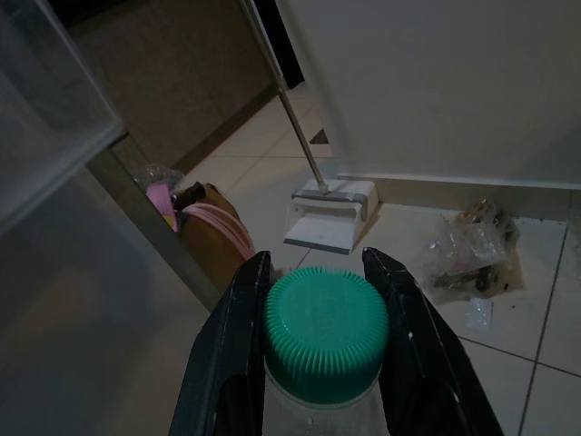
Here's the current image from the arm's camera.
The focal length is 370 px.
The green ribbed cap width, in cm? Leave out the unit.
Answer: 2.5
